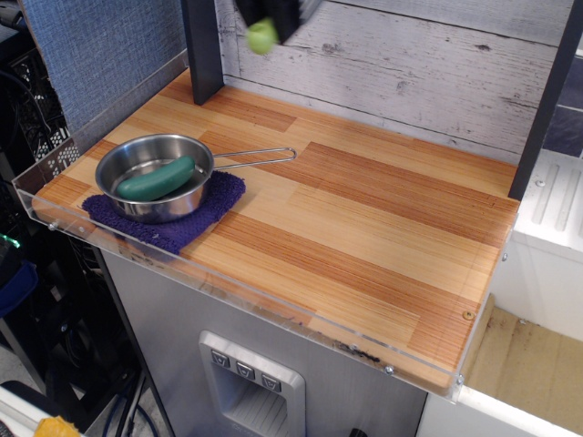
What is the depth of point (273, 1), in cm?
41.3
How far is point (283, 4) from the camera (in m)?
0.416
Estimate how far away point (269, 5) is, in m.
0.418
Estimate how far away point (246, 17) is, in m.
0.441
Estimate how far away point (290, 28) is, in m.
0.442
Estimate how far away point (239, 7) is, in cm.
43.7
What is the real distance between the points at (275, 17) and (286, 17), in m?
0.015
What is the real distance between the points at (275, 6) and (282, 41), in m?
0.031
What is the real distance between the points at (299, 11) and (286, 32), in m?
0.021
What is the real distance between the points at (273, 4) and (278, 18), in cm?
1.2
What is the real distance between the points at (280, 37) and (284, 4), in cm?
2.9
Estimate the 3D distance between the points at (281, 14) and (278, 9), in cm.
0.4
